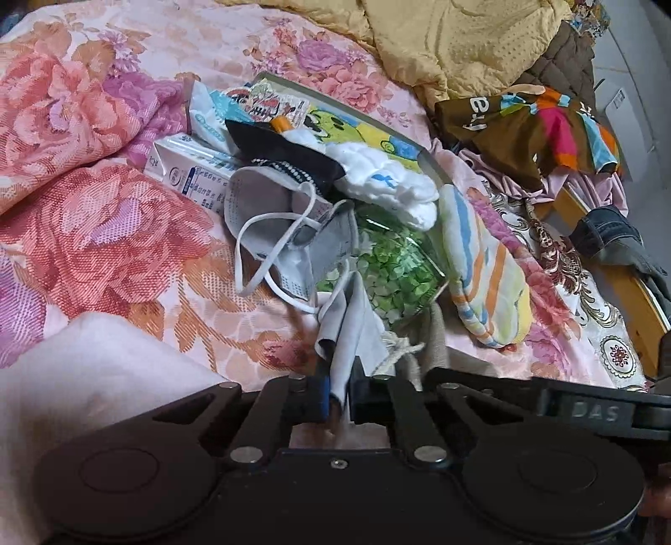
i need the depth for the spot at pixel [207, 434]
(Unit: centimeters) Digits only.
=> 7
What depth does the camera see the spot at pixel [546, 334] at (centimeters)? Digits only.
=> 34
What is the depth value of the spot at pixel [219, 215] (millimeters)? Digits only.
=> 193
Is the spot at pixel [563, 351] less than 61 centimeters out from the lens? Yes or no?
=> yes
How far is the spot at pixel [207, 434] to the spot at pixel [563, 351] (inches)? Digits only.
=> 17
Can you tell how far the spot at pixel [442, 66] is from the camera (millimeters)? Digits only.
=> 694
